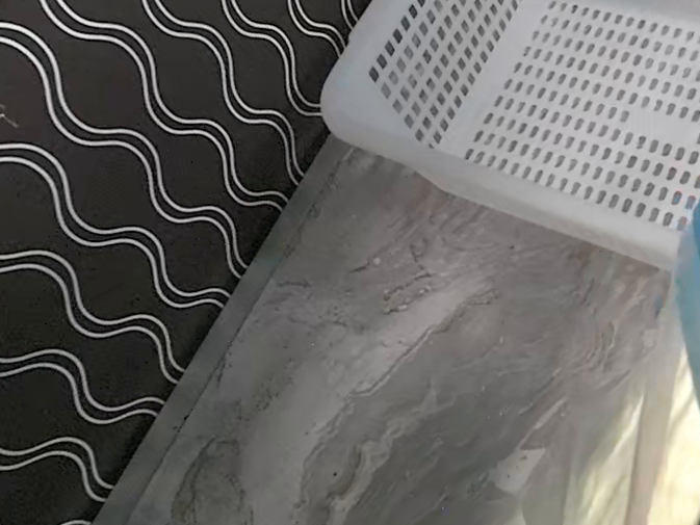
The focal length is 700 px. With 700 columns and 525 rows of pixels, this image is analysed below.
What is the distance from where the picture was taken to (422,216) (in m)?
0.501

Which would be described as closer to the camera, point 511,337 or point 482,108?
point 511,337

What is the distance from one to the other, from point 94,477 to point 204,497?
8.8 cm

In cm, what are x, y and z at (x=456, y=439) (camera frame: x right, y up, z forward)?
(6.6, -9.9, 41.8)

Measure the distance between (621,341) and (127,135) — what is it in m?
0.324

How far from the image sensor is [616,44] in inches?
19.32

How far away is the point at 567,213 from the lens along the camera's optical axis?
33.3cm

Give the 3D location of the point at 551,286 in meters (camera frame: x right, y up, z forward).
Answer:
(0.130, -0.014, 0.434)

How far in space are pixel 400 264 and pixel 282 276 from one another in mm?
89

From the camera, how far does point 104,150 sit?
47.1cm

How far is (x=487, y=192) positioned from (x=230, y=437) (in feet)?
0.769

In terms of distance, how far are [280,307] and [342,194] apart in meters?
0.090

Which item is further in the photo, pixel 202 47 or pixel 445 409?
pixel 202 47

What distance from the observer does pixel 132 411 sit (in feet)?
1.743

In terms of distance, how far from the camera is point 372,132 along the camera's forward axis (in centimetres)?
41.0

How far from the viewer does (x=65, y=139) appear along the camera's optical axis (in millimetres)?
453

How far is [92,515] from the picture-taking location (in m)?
0.530

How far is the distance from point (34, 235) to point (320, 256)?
0.544 ft

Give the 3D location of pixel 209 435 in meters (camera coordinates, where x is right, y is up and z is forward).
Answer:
(-0.083, -0.104, 0.494)

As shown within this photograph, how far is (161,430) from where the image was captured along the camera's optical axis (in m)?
0.531

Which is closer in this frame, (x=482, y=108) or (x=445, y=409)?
(x=445, y=409)
